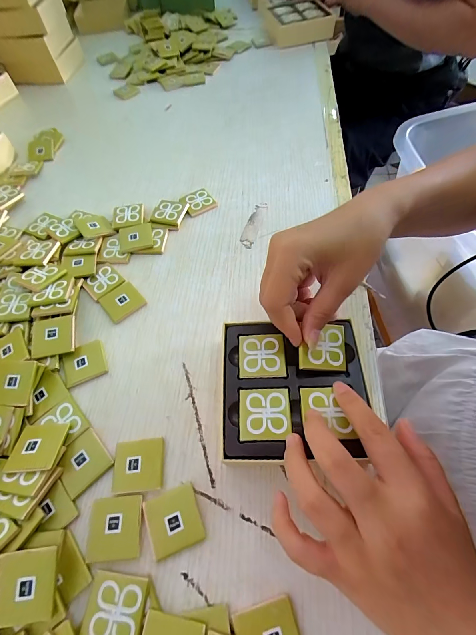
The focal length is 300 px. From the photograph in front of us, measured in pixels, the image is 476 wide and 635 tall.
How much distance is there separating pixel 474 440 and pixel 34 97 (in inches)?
32.53

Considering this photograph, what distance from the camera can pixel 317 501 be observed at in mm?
160

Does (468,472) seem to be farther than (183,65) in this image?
No

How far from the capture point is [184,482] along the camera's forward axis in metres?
0.22

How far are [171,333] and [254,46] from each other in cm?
61.7

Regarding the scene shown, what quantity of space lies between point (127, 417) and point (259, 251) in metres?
0.21

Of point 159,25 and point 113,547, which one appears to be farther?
point 159,25

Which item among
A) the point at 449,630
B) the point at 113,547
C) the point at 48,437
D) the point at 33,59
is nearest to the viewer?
the point at 449,630

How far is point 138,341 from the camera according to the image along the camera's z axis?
285mm

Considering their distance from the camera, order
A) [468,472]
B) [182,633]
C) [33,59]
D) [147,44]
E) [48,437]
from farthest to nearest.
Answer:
[147,44]
[33,59]
[468,472]
[48,437]
[182,633]

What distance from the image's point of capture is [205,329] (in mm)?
290

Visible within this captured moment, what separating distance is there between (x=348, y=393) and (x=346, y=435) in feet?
0.09

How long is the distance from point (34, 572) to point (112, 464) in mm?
70

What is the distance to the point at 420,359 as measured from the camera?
388 millimetres

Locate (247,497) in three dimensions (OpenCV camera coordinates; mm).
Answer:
(6, 129, 218)

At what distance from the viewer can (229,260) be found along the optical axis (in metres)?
0.33

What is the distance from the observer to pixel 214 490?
22.0 centimetres

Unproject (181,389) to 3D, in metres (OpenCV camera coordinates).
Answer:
(-0.049, 0.062, 0.260)

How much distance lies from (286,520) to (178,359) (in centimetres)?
15.1

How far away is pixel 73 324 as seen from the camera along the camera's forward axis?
28.3cm

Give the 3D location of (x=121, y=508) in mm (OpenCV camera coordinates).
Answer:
(-83, 136, 215)

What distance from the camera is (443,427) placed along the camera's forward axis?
32.4 cm

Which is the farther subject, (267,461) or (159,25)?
(159,25)
